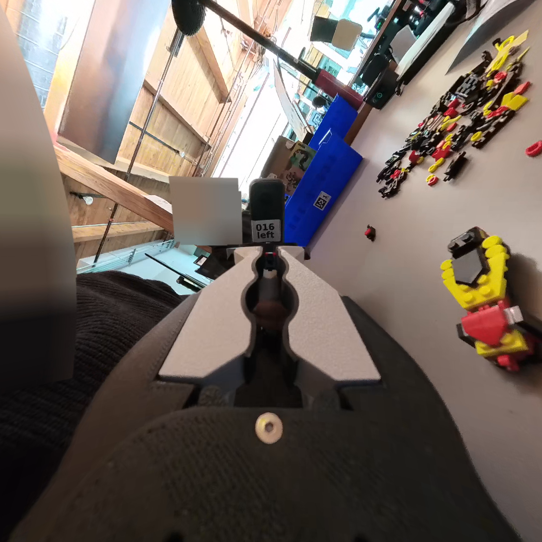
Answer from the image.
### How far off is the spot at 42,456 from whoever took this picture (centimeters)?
Approx. 14.4 cm

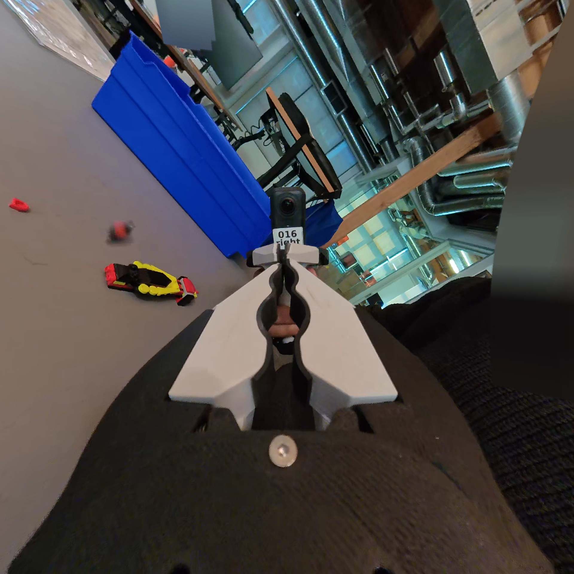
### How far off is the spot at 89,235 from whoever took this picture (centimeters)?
Approx. 19.7 cm

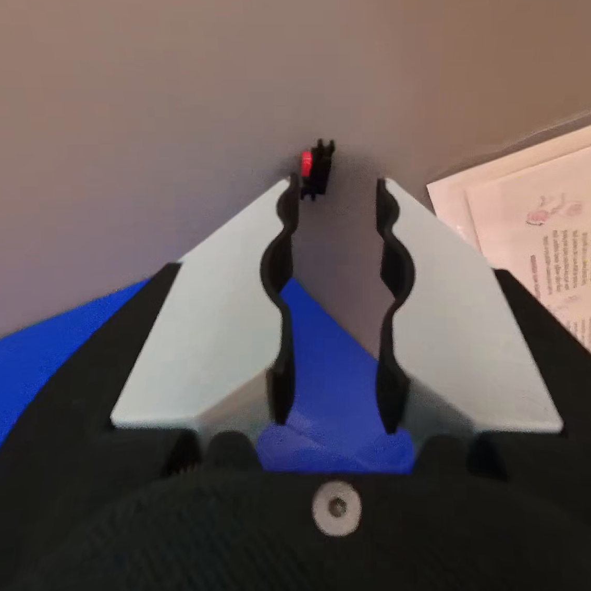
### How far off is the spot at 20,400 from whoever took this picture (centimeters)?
Approx. 20.1 cm

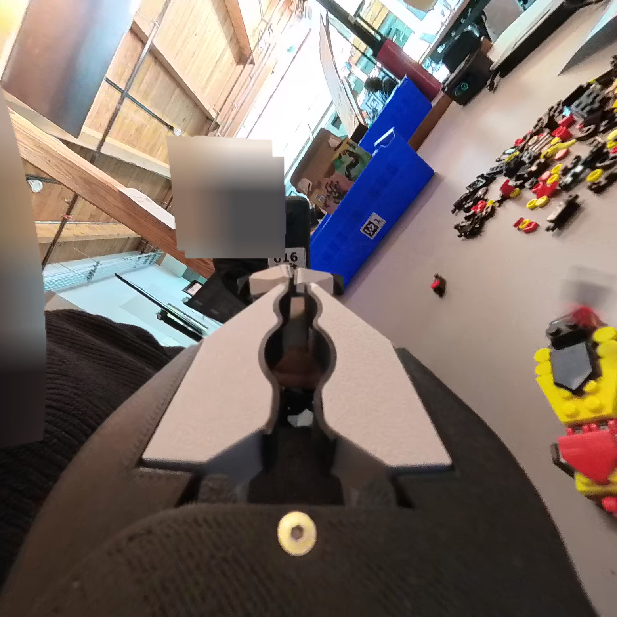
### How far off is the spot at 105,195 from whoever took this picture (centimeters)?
Approx. 195.1 cm

